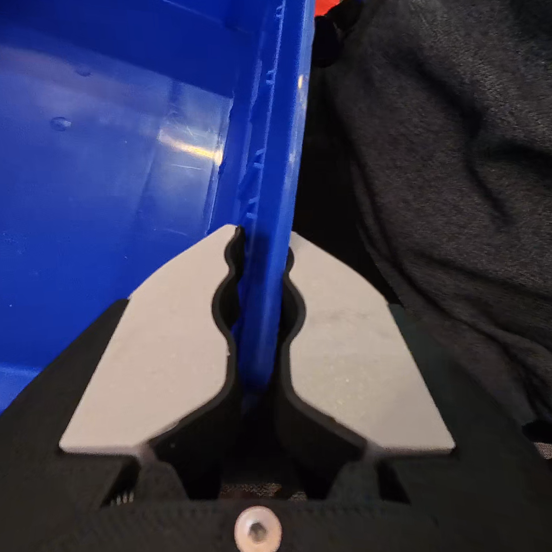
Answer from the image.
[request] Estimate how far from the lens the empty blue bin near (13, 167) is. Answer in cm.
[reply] About 18.8 centimeters
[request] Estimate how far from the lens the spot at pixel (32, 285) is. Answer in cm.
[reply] About 17.3 centimeters
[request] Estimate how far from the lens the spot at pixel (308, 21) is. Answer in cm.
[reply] About 15.0 centimeters
